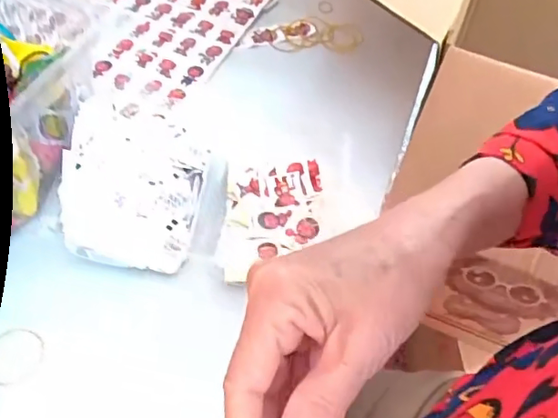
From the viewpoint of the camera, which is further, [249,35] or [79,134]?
[249,35]

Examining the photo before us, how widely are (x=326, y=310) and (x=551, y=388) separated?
0.113 m

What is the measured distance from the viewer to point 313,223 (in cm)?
46.5

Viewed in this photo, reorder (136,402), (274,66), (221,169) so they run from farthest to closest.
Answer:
(274,66)
(221,169)
(136,402)

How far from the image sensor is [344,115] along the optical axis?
2.192ft

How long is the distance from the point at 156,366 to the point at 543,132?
1.084 feet

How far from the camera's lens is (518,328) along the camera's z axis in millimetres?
755

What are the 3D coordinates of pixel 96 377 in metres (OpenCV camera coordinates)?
(-0.143, 0.132, 0.427)

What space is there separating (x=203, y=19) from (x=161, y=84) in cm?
11.6

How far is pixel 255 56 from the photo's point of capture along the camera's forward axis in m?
0.621

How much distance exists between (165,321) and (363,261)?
0.863ft

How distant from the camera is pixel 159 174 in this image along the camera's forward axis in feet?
1.548

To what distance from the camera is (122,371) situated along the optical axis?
0.433m

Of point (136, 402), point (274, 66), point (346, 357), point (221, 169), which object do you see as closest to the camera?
point (346, 357)

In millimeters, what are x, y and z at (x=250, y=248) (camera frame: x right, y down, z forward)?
(-24, 33, 455)

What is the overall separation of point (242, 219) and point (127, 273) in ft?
0.345

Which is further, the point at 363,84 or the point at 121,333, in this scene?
the point at 363,84

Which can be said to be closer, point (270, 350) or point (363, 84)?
point (270, 350)

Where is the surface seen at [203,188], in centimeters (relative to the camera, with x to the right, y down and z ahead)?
(-6.7, -1.8, 47.9)

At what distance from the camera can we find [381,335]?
0.220m

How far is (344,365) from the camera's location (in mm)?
214

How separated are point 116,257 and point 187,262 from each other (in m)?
0.057

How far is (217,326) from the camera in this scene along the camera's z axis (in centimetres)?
45.1
